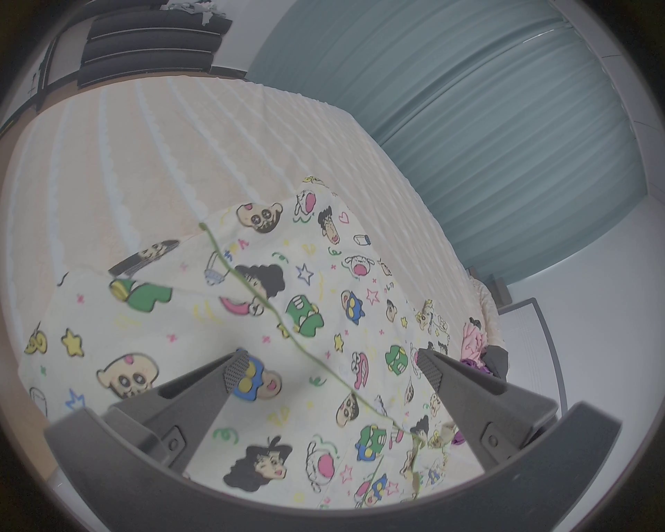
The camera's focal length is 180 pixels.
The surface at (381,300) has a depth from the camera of 29.4 centimeters.
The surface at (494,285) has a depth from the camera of 132.6 centimeters.
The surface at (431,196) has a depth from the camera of 123.8 centimeters.
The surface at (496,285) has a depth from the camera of 129.7 centimeters.
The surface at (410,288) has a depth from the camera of 39.8 centimeters.
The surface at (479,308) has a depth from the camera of 94.0 centimeters.
